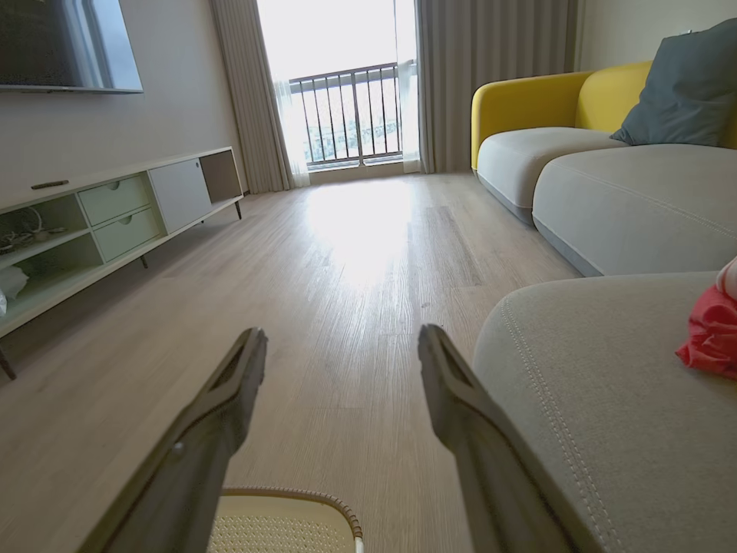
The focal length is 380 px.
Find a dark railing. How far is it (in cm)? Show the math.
Position in the image: (348, 100)
Edge pixels: (304, 124), (398, 110)
Apparent size = √((398 − 304)² + (124 − 110)²) = 95 px
Actual size ≈ 89.0 cm
Distance = focal length × actual size ÷ apparent size = 380 × 89.0 ÷ 95 = 356.0 cm
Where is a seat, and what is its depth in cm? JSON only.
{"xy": [518, 152], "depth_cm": 175.3}
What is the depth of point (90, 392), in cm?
103.5
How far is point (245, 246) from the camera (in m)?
2.104
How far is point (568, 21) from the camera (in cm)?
292.1
